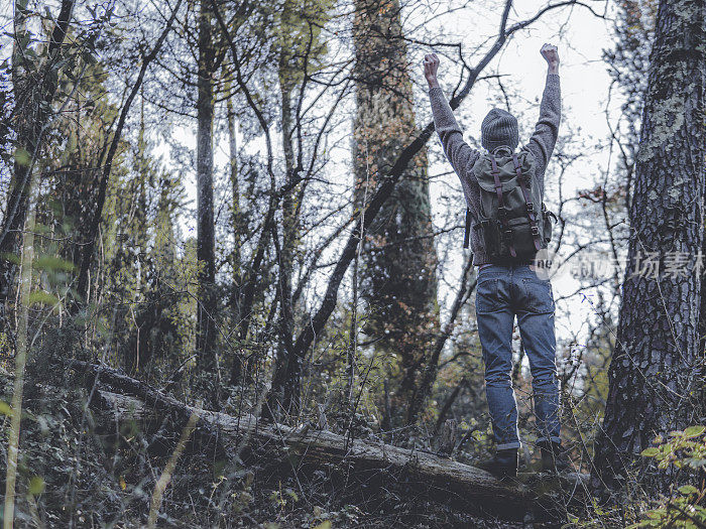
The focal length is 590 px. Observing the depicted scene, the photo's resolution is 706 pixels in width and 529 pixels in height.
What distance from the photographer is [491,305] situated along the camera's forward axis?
12.3 ft

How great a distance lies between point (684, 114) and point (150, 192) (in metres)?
6.60

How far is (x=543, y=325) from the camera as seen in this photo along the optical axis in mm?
3658

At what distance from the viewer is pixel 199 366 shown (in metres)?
5.92

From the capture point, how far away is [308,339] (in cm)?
618

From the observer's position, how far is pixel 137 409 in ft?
12.9

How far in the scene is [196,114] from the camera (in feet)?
31.9

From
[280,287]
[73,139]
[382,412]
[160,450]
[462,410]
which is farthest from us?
[462,410]

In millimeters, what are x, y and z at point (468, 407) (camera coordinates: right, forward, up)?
(3397, 17363, -4213)

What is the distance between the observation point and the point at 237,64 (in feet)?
22.6

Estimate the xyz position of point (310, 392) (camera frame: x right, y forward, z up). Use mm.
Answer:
(-438, 6033, -1308)

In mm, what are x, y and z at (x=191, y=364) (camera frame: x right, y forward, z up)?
(-1760, 6428, -1086)

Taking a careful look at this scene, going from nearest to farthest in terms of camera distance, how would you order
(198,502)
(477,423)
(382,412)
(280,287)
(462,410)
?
(198,502), (477,423), (280,287), (382,412), (462,410)

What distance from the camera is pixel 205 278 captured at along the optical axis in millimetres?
7561

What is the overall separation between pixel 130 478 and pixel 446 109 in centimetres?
305

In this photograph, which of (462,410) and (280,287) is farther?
(462,410)

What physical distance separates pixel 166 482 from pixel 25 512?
703 mm

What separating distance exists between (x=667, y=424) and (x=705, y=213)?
2633 millimetres

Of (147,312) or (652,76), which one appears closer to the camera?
(652,76)

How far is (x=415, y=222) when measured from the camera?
12.3 m

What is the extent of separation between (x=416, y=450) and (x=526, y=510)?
2.78 ft

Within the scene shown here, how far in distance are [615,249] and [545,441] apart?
5942 millimetres

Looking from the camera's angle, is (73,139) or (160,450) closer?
(160,450)
